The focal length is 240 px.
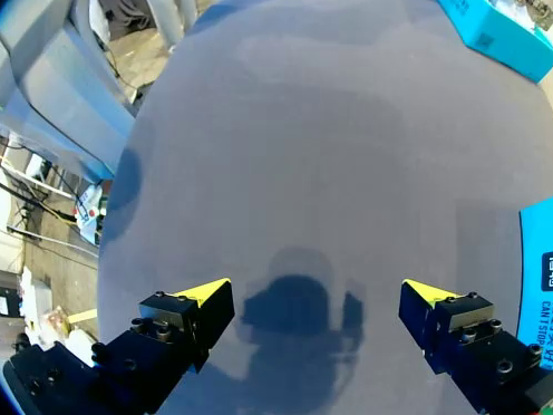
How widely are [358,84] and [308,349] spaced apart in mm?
361

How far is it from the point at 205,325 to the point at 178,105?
1.125 ft

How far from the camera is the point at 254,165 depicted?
283 mm

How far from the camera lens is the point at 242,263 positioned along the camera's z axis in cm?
25.5

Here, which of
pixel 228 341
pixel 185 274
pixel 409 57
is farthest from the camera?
pixel 409 57

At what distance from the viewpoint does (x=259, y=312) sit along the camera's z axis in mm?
239

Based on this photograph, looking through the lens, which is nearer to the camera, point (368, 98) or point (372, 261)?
point (372, 261)

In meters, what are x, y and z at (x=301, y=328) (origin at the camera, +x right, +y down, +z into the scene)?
(0.023, 0.131, 0.230)

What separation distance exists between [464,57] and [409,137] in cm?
31.6

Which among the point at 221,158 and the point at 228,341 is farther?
the point at 221,158

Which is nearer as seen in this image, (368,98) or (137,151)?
(368,98)

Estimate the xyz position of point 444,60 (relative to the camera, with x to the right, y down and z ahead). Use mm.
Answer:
(313, -290, 302)

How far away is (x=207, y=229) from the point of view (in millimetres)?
270

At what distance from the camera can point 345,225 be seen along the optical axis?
25.2 cm

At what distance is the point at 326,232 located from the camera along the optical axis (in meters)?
0.25

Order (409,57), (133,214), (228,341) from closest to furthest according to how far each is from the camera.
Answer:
(228,341), (133,214), (409,57)

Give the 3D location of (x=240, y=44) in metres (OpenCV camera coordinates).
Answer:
(-0.080, -0.295, 0.353)

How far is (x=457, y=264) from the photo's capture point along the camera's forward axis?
219 millimetres

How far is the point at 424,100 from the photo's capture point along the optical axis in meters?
0.28

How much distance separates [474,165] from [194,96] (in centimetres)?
44.1

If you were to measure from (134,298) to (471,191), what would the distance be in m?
0.48

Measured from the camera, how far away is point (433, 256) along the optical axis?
0.23 metres

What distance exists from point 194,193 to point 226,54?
25.9 cm
